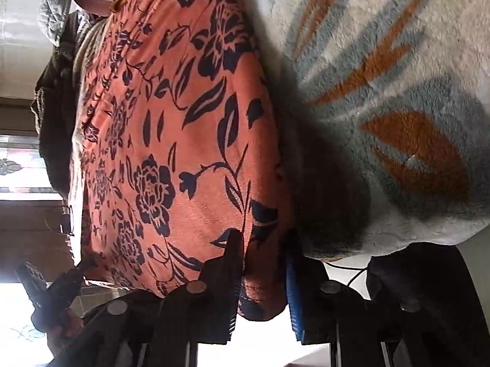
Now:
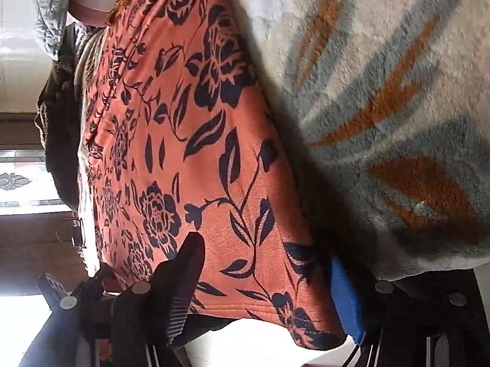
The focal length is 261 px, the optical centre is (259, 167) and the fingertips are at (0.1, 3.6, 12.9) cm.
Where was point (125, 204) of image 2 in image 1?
[118, 182]
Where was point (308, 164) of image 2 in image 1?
[303, 123]
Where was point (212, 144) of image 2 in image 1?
[212, 110]
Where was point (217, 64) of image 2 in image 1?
[222, 36]
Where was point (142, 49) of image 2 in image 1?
[148, 29]
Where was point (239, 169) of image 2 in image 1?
[237, 132]
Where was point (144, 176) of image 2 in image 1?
[140, 151]
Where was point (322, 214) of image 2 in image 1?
[312, 172]
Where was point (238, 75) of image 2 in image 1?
[239, 43]
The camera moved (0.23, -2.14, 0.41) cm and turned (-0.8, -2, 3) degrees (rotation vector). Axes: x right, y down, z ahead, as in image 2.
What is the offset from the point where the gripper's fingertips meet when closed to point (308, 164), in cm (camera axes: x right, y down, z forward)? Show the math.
Match in image 1: (303, 123)
Lens distortion: small
Without the rotation = (303, 123) rotated by (0.8, 2, -3) degrees = (310, 116)
Disparity in y = 116 − 164 = -48 px
Pixels from centre = 116 − 167 = -51 px
Depth = (focal length × move down − pixels from centre × move ahead) / disparity = (261 × (-2.14) − (-51) × 0.41) / (-48) = (-558.54 − (-20.91)) / (-48) = -537.63 / (-48) = 11.2 cm
Right of the camera = (x − centre x) × depth / focal length = (308 − 259) × 11.2 / 261 = 2.1 cm
Down from the camera = (y − centre y) × depth / focal length = (164 − 167) × 11.2 / 261 = -0.1 cm
Offset = (right, down, depth) − fingertips = (2.1, -0.1, 11.2) − (0.1, 3.6, 12.9) = (2.0, -3.7, -1.7) cm
Is that point where the fingertips would close? no
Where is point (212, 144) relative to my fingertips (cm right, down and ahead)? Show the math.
Match in image 1: (212, 110)
Lens distortion: small
Without the rotation = (212, 110) rotated by (0.8, 2, -3) degrees = (218, 109)
Disparity in y = 109 − 144 = -35 px
Pixels from centre = 109 − 167 = -58 px
Depth = (focal length × move down − pixels from centre × move ahead) / disparity = (261 × (-2.14) − (-58) × 0.41) / (-35) = (-558.54 − (-23.78)) / (-35) = -534.76 / (-35) = 15.3 cm
Right of the camera = (x − centre x) × depth / focal length = (212 − 259) × 15.3 / 261 = -2.8 cm
Down from the camera = (y − centre y) × depth / focal length = (144 − 167) × 15.3 / 261 = -1.3 cm
Offset = (right, down, depth) − fingertips = (-2.8, -1.3, 15.3) − (0.1, 3.6, 12.9) = (-2.9, -4.9, 2.4) cm
Is that point where the fingertips would close? no
